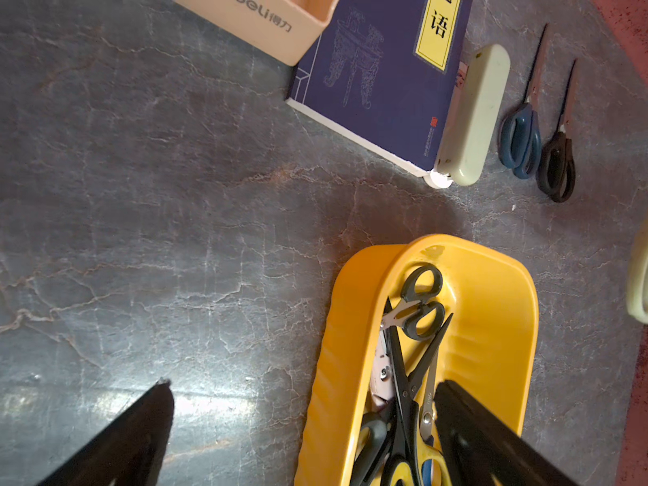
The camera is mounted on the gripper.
Relative to pixel (326, 415), pixel (322, 151) is further back by 3 centimeters.
Between pixel (192, 36) and pixel (280, 386), the more distant from the lens is pixel (280, 386).
Comparing pixel (165, 234) with pixel (417, 147), the object at greater depth is pixel (417, 147).
The camera is separated from pixel (372, 376) by 22 centimeters.
